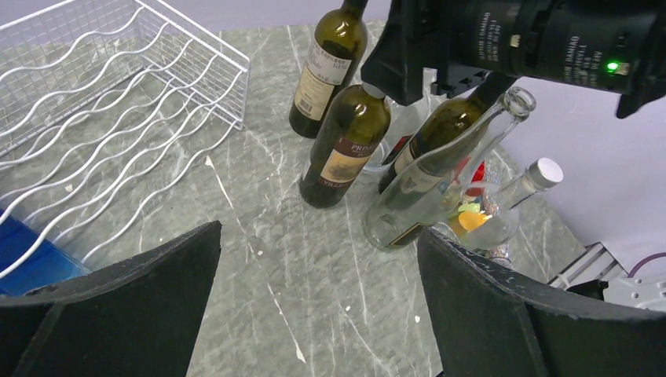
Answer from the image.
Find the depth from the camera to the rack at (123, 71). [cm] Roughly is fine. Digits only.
55
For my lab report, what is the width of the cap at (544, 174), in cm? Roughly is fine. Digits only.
4
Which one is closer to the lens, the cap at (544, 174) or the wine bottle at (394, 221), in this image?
cap
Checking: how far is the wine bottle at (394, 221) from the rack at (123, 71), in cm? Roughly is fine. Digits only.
49
